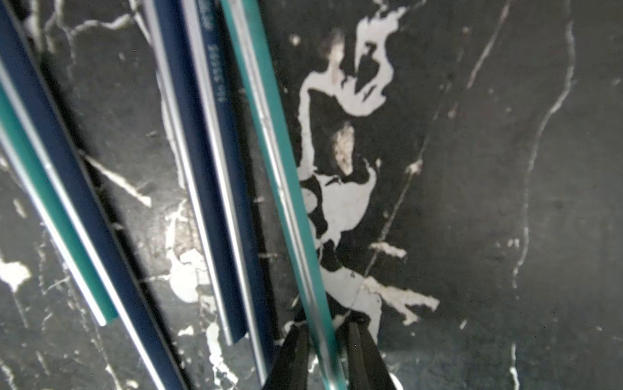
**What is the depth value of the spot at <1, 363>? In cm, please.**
Roughly 11.1 centimetres from the viewpoint.

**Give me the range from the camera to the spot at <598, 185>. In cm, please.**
Estimated at 7.3 centimetres.

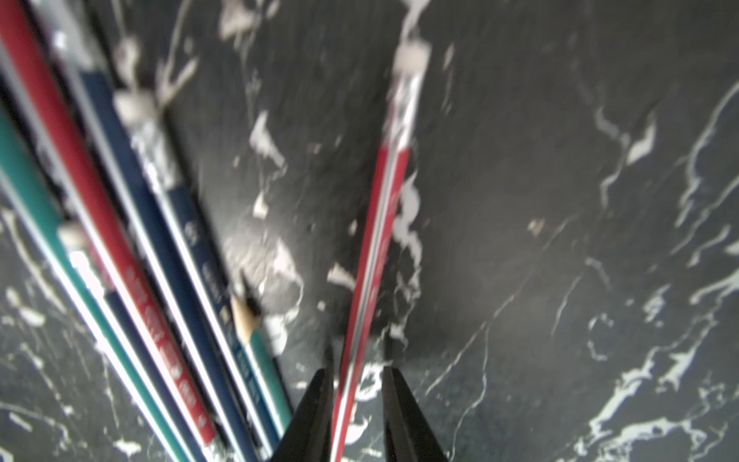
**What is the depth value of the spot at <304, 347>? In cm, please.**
Roughly 9.5 centimetres from the viewpoint.

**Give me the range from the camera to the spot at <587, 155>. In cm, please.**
Estimated at 6.8 centimetres.

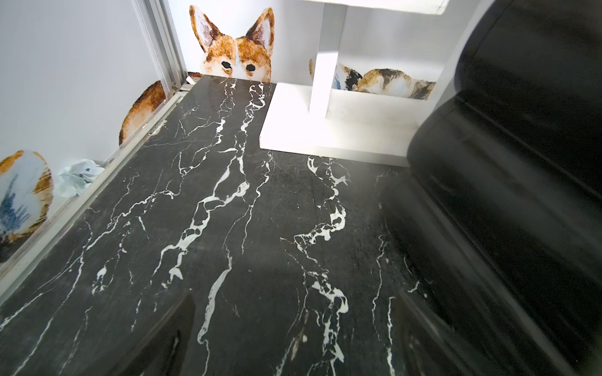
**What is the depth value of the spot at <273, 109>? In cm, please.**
Roughly 30.6 centimetres from the viewpoint.

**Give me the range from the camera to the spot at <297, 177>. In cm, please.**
Estimated at 24.7 centimetres.

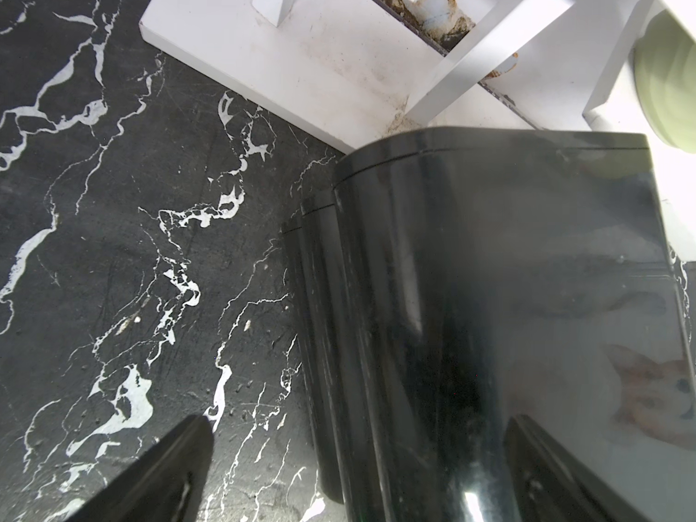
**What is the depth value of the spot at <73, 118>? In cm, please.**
Roughly 22.3 centimetres from the viewpoint.

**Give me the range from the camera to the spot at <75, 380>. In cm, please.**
Estimated at 21.1 centimetres.

